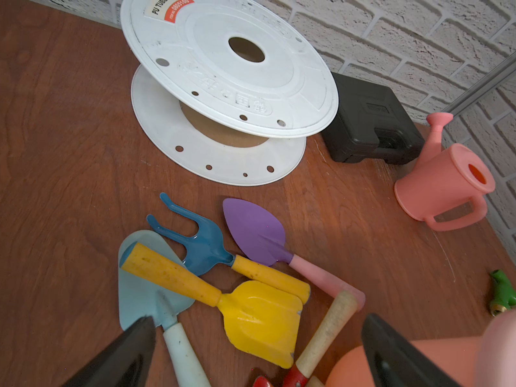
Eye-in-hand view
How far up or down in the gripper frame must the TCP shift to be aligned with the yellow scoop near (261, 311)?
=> Down by 118 mm.
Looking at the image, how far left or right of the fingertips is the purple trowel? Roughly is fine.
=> Left by 4 mm.
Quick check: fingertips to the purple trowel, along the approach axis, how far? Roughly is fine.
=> 179 mm.
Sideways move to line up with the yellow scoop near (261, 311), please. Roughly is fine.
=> Right by 2 mm.
